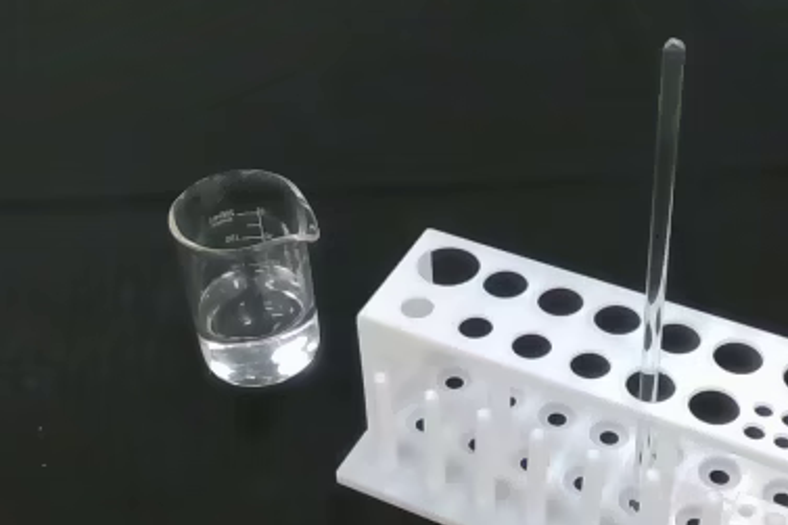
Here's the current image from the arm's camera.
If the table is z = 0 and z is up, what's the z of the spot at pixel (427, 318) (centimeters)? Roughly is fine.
9

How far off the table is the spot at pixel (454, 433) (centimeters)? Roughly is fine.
3

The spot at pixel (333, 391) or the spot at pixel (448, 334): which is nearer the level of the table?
spot at pixel (333, 391)

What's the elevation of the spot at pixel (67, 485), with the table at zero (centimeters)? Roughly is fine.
0

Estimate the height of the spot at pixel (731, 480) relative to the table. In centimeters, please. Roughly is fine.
6

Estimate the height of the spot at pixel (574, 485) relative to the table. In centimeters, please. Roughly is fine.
2

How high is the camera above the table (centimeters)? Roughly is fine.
50

